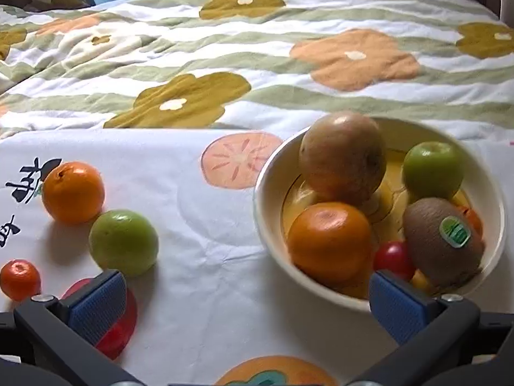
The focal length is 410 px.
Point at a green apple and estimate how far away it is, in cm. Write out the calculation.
Pixel: (122, 240)
Opposite edges: (90, 229), (157, 254)
Apparent size = √((157 − 90)² + (254 − 229)²) = 72 px
Real size ≈ 5.5 cm
Depth = focal length × real size / apparent size = 410 × 5.5 / 72 = 31.3 cm
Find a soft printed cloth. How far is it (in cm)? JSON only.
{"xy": [270, 56], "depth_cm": 88.4}
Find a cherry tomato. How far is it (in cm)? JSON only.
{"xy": [19, 280], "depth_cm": 28.8}
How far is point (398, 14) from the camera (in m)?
0.979
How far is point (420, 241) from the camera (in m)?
0.241
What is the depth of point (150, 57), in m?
1.009
